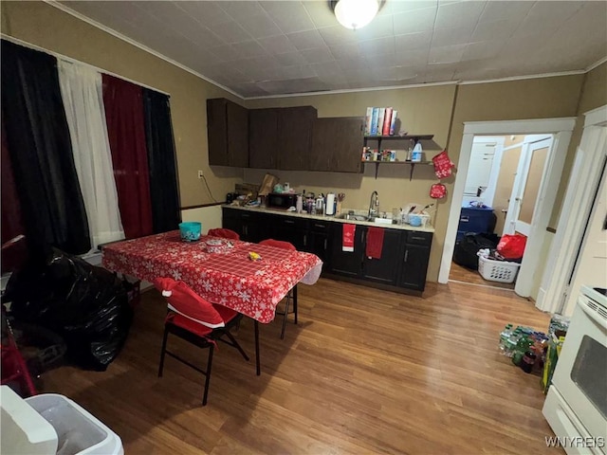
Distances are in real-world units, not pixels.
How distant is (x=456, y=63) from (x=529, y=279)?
108 inches

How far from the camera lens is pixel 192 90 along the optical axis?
315 centimetres

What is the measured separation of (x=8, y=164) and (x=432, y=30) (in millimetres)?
3395

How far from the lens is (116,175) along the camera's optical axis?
245cm

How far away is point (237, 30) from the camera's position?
84.9 inches

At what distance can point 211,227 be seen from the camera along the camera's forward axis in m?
3.71

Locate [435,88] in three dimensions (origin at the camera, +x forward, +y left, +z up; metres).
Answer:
(3.14, -1.68, 1.76)

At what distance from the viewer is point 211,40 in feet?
7.71

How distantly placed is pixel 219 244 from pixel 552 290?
11.9 ft

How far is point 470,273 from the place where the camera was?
396 centimetres

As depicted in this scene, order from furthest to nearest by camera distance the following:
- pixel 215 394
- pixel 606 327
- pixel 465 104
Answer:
pixel 465 104
pixel 215 394
pixel 606 327

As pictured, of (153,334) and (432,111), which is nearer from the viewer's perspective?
(153,334)

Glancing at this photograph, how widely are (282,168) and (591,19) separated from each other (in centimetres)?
315

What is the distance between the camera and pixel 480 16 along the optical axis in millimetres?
1828

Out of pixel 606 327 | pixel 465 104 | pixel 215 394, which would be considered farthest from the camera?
pixel 465 104

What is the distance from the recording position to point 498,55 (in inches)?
93.7

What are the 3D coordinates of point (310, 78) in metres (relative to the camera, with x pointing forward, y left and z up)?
(3.14, -0.09, 1.89)

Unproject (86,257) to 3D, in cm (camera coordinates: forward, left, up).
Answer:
(231, 202, -28)

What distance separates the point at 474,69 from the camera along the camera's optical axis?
106 inches

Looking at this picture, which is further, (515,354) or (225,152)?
(225,152)

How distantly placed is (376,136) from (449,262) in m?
2.00

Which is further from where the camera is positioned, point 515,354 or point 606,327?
point 515,354

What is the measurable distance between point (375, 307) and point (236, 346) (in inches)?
65.9
